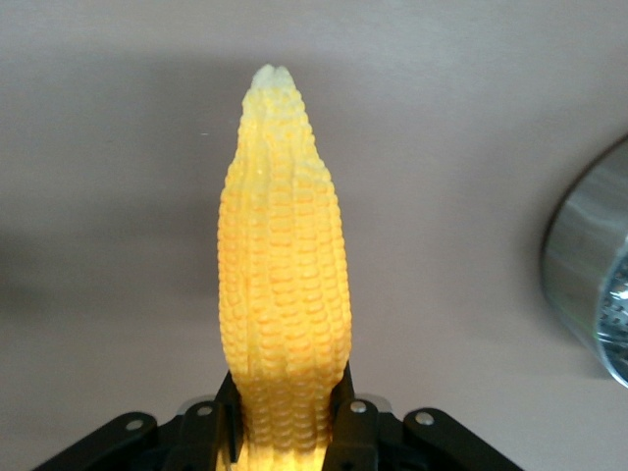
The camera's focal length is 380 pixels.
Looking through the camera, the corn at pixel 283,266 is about 0.119 meters away.
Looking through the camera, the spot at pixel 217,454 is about 0.090 meters away.
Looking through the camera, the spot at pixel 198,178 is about 0.320 meters away.
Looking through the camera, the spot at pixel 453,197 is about 0.321 meters away.
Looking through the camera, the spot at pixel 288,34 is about 0.273 meters away.
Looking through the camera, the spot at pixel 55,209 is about 0.334 meters away.
